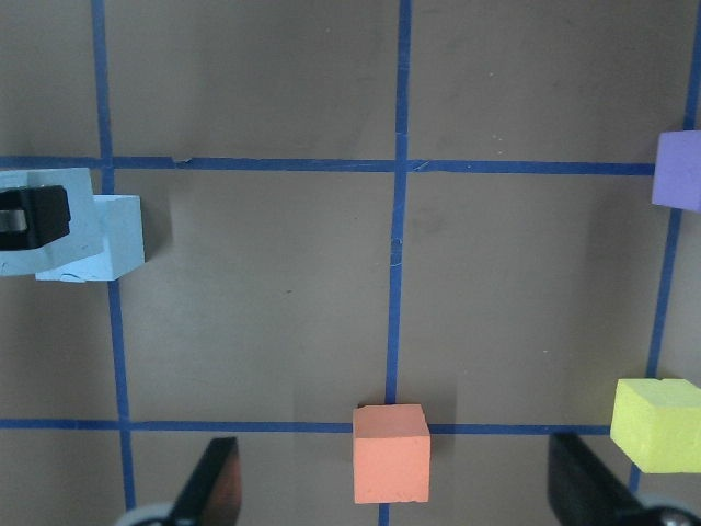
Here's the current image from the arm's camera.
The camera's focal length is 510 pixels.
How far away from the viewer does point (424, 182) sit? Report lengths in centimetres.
43.0 cm.
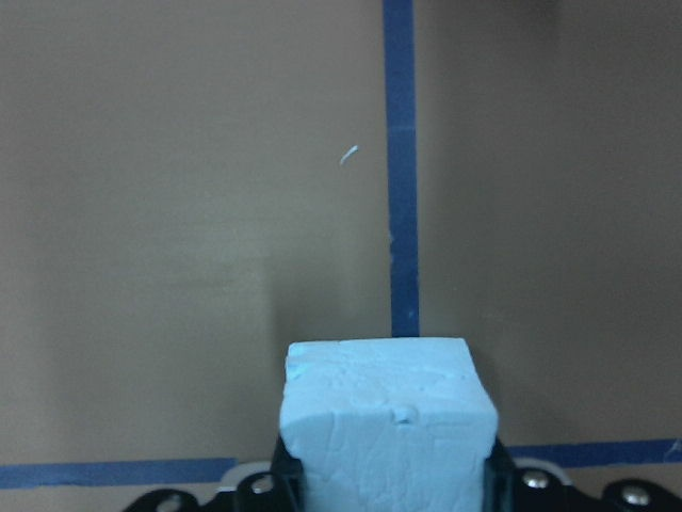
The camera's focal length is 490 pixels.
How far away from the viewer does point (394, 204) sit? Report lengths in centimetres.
17.1 cm.
